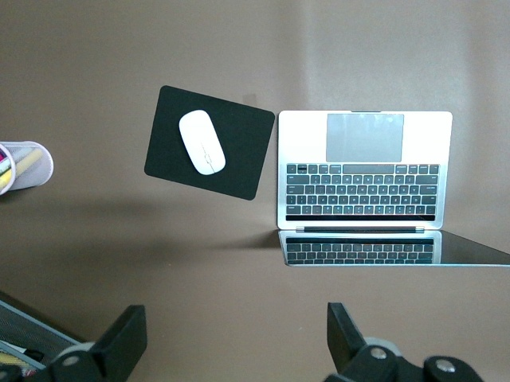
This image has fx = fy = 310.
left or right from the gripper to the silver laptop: right
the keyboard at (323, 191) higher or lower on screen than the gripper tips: higher
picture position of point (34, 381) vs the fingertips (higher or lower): lower
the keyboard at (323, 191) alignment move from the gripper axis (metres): right by 0.13, up by 0.03
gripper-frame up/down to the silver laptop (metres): up by 0.06
